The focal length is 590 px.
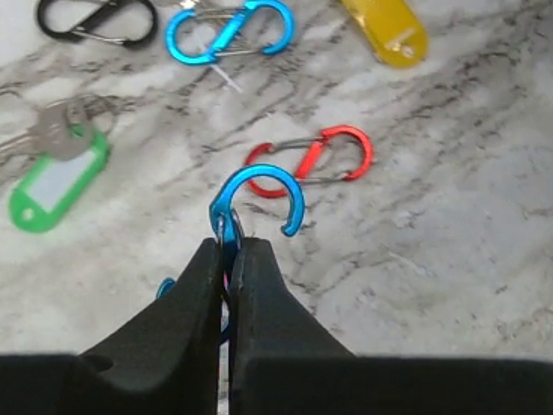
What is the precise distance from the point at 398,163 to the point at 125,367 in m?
0.182

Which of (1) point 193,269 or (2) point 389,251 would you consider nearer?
(1) point 193,269

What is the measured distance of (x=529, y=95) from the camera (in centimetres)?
23.8

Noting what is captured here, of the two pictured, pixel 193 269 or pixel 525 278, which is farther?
pixel 525 278

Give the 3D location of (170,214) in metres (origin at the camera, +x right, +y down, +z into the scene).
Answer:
(-0.042, 0.003, 0.233)

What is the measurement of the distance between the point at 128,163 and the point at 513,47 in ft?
0.536

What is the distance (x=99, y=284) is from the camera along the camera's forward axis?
23.1 cm

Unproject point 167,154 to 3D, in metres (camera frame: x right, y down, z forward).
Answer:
(-0.044, -0.021, 0.235)

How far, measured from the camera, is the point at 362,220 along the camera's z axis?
234 millimetres

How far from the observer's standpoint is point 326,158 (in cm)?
23.5

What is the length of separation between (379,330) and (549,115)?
0.110m

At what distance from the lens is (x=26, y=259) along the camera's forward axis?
231 mm

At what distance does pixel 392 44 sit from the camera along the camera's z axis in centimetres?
23.5

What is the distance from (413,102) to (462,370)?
0.215 m

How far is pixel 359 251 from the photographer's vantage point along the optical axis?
23.4cm

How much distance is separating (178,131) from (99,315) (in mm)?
78

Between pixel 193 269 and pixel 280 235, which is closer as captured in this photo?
pixel 193 269

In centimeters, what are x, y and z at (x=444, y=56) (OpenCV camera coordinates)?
(6.8, -6.2, 23.9)

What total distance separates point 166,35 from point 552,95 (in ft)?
0.518

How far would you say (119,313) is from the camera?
23.1 cm

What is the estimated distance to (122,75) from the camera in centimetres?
23.6
